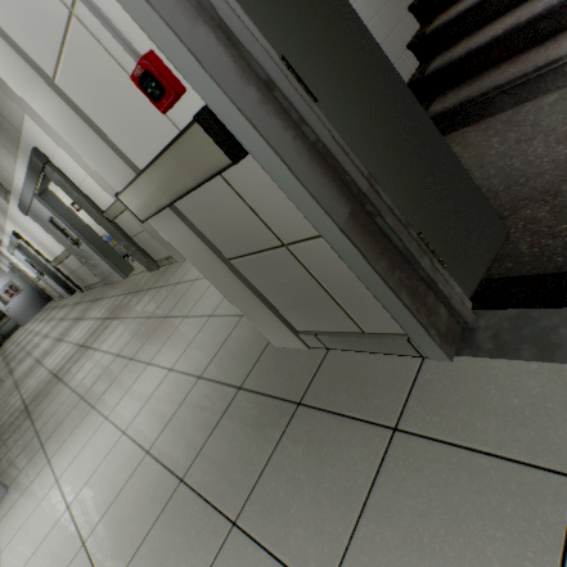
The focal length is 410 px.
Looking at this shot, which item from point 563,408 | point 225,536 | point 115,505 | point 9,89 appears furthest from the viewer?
point 9,89

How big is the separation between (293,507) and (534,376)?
0.87 m

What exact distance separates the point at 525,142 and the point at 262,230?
4.86ft

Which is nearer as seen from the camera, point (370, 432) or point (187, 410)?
point (370, 432)

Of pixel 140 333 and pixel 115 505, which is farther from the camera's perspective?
pixel 140 333

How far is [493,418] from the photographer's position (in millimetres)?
1263

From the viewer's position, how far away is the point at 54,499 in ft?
9.23

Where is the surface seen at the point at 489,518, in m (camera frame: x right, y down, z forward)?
(0.49, 0.55, 1.11)

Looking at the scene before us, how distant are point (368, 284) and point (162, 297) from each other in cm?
372

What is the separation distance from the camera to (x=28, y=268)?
42.0ft

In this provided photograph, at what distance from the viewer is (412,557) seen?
1161mm

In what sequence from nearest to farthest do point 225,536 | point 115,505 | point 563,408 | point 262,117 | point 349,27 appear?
point 262,117 < point 563,408 < point 349,27 < point 225,536 < point 115,505

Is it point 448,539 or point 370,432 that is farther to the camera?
point 370,432

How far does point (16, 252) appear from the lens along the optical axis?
11942 millimetres

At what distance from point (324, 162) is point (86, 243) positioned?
694 centimetres

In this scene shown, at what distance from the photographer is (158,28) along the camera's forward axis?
953 mm

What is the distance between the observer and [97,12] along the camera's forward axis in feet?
3.34

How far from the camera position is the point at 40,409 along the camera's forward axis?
4818mm

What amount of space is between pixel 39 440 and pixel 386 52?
4.56 meters

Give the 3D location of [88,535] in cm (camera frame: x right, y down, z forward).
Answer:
(-103, 130, 223)

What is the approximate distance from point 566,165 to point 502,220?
13.4 inches

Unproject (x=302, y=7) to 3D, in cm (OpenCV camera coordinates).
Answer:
(6, -86, 119)

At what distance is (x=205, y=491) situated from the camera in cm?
186
